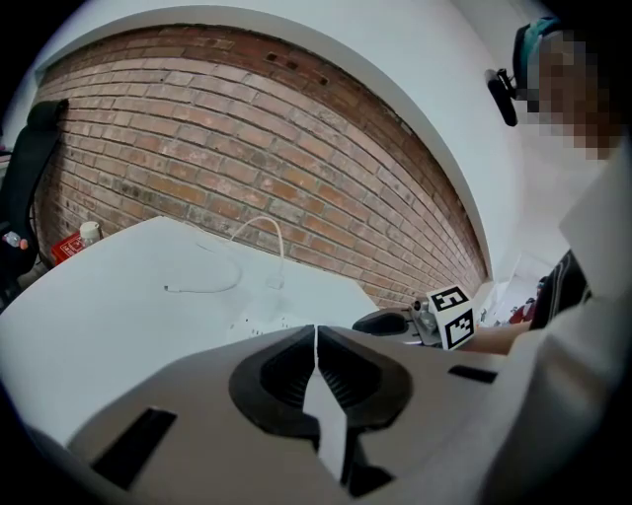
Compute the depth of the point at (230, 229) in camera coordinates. 45.3 centimetres.
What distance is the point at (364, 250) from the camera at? 63.2 centimetres.
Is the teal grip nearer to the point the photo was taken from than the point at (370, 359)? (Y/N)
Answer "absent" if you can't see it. absent
